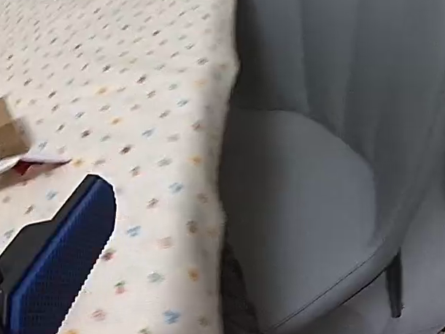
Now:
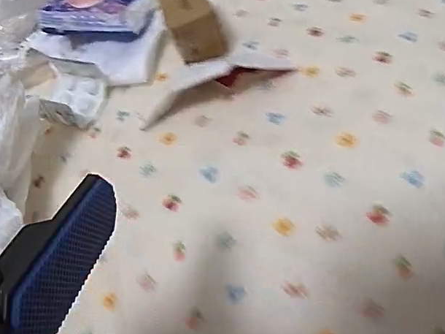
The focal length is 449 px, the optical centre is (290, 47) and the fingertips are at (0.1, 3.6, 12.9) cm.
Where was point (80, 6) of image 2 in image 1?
out of view
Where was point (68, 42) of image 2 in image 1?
out of view
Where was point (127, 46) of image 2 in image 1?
out of view
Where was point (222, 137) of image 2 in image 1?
[18, 210]
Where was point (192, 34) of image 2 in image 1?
out of view
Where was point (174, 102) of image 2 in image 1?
out of view
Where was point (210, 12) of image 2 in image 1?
[9, 123]
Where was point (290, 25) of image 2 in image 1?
[70, 129]
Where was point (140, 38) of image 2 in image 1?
out of view
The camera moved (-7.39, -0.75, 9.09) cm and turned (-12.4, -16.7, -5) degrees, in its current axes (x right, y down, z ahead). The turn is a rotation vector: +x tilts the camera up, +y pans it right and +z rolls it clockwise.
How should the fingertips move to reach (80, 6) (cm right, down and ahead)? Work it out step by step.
In image 1: out of view, so can't triangulate
Depth ≈ 26.9 cm
Right of the camera ≈ -13.7 cm
Down from the camera ≈ -2.6 cm
From the fingertips = (right, down, depth) - fingertips = (-13.7, -2.6, 26.9) - (0.1, 3.6, 12.9) = (-13.8, -6.2, 14.0) cm
Is that point where the fingertips would close? no
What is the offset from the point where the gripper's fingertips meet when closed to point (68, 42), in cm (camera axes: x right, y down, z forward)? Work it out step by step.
In image 1: out of view, so can't triangulate
Depth ≈ 26.9 cm
Right of the camera ≈ -14.6 cm
Down from the camera ≈ -0.3 cm
From the fingertips = (right, down, depth) - fingertips = (-14.6, -0.3, 26.9) - (0.1, 3.6, 12.9) = (-14.7, -3.9, 14.0) cm
Is that point where the fingertips would close? no
